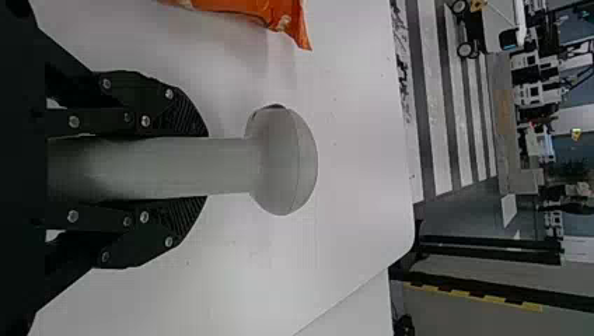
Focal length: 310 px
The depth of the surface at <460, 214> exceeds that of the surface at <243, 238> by 127.3 inches.
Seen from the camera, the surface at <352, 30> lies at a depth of 16.6 inches.
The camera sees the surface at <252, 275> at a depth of 10.3 inches.
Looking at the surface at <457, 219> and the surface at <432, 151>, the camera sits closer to the surface at <432, 151>.
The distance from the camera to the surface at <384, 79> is 19.1 inches.
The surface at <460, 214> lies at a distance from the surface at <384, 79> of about 138.6 inches.
